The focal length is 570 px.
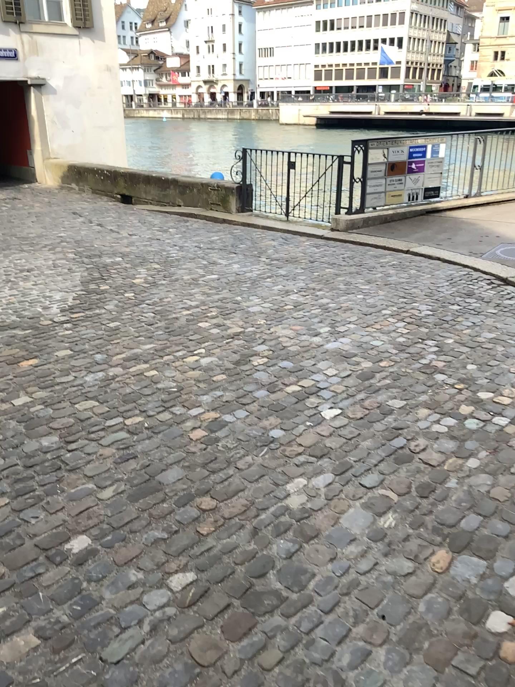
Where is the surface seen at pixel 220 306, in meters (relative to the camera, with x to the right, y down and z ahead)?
(-0.30, -0.25, 4.68)

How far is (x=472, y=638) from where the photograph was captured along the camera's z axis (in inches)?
67.9

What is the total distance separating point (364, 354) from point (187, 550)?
6.87ft

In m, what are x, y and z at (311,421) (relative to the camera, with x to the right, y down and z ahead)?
(0.28, 0.44, 2.93)

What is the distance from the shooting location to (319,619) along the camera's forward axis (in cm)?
178

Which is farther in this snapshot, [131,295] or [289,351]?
[131,295]

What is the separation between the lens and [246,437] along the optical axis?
277 centimetres

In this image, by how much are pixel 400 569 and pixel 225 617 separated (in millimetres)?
630

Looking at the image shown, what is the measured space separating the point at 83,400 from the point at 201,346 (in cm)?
98

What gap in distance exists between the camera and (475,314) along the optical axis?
15.1 feet

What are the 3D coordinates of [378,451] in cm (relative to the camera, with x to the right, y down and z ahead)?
(57, 54, 269)

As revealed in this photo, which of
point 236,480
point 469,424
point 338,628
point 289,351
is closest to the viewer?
point 338,628

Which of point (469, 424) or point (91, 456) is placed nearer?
point (91, 456)

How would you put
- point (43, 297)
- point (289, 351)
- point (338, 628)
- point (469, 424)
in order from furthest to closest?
point (43, 297) > point (289, 351) > point (469, 424) > point (338, 628)

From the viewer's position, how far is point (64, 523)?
2180 mm

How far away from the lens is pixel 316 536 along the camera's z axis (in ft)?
6.99

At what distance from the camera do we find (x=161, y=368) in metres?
3.54

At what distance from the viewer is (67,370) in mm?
3492

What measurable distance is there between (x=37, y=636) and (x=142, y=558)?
413mm

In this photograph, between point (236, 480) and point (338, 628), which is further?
point (236, 480)

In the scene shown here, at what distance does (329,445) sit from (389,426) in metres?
0.37

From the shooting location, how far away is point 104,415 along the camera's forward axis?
295 centimetres

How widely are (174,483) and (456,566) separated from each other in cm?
114
